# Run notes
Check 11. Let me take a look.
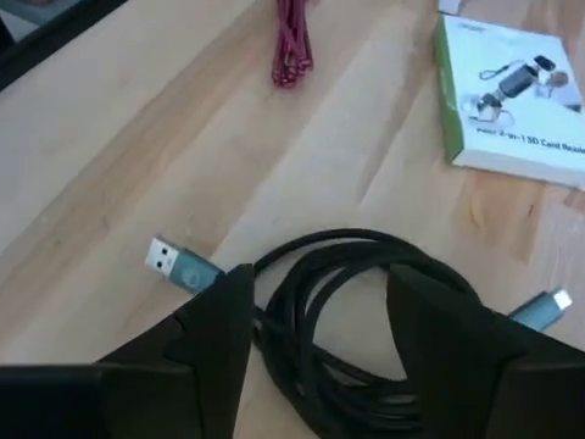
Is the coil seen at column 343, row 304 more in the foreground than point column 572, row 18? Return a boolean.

True

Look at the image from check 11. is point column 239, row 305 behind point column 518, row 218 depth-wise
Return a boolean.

False

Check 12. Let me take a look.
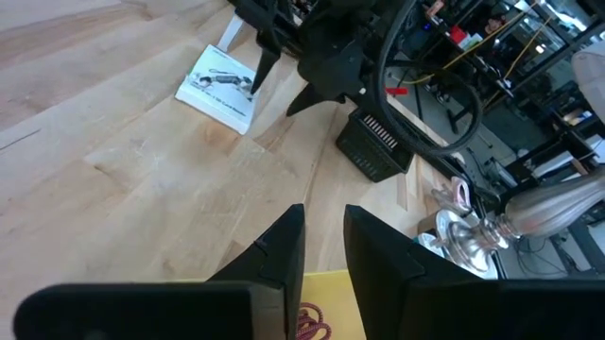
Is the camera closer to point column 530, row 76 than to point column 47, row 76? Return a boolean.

False

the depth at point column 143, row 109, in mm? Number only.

293

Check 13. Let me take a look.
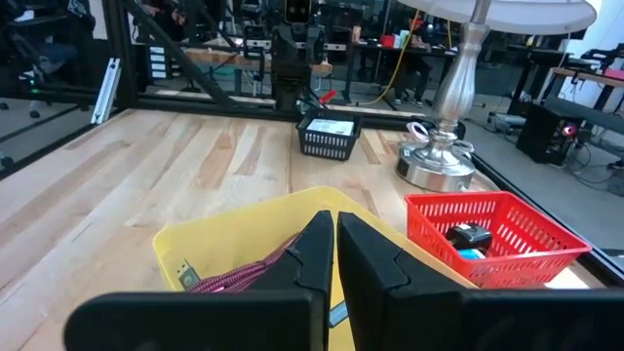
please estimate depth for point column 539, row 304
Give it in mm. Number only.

35

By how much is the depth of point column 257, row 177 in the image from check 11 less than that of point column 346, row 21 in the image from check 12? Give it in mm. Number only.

90

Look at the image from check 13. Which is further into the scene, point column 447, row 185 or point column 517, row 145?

point column 517, row 145

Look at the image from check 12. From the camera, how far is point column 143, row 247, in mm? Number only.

222

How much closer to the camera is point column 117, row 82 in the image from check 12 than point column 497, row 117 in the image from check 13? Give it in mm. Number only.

3373

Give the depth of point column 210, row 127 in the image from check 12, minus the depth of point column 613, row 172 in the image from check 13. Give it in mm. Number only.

-2460

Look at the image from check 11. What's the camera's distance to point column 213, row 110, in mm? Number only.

214

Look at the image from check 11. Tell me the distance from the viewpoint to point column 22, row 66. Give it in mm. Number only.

203

